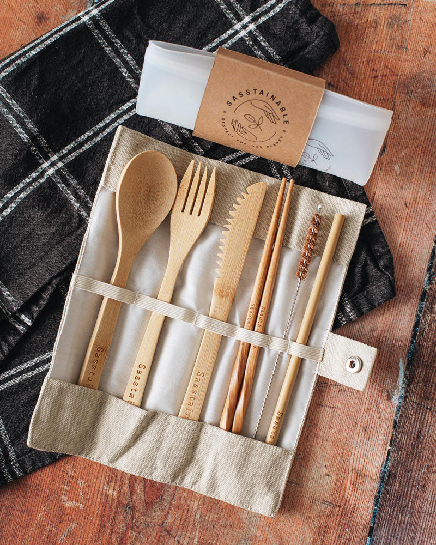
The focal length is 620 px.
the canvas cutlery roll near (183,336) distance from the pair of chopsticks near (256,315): 0.053 m
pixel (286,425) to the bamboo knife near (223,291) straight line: 0.107 m
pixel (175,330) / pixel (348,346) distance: 0.121 m
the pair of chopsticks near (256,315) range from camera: 0.429 m
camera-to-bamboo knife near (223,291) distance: 0.426 m
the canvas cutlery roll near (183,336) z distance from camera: 0.430 m
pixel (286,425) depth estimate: 0.439 m
